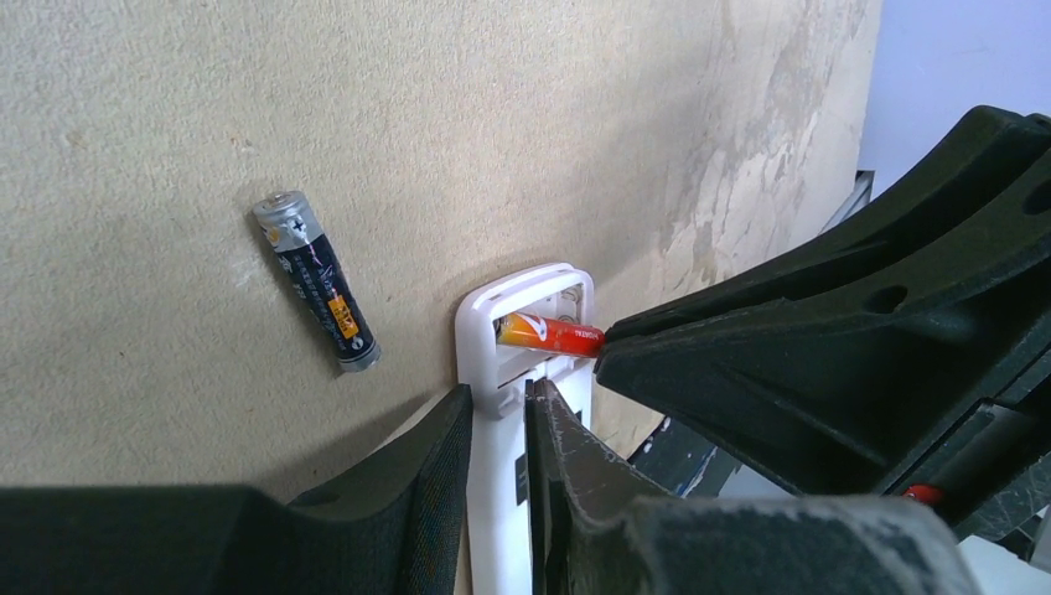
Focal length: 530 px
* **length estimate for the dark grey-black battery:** 4.2 centimetres.
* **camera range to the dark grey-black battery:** 10.9 centimetres.
